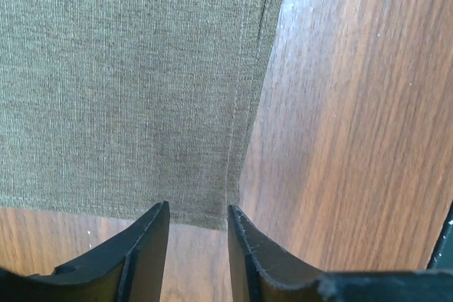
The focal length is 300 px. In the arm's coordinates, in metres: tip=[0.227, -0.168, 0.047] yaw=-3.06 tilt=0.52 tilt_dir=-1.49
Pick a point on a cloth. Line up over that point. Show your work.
Cloth: at (113, 90)
Going straight down, the gripper lands at: (199, 183)
Error right in the picture ≈ -0.047 m
Error up in the picture ≈ 0.055 m
Picture right, in the arm's axes = (cos(yaw), sin(yaw)) = (cos(-3.06), sin(-3.06)) = (-0.997, -0.082)
Picture up, in the arm's axes = (-sin(yaw), cos(yaw)) = (0.082, -0.997)
Move = error right * picture right + error up * picture up = -0.047 * (-0.997, -0.082) + 0.055 * (0.082, -0.997) = (0.051, -0.051) m
New position = tip + move = (0.227, -0.168) + (0.051, -0.051) = (0.278, -0.219) m
Length of the move = sqrt(0.051^2 + (-0.051)^2) = 0.072 m
Lined up to begin with (within 0.02 m)? 0.072 >= 0.02, so no
